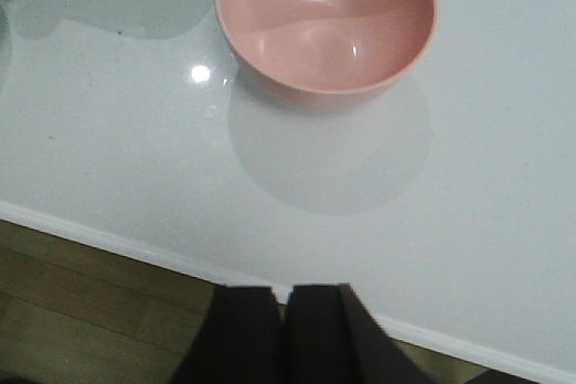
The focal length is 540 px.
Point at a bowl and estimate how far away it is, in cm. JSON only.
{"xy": [326, 9], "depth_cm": 38.2}
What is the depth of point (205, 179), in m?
0.341
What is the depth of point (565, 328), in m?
0.314
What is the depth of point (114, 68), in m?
0.369
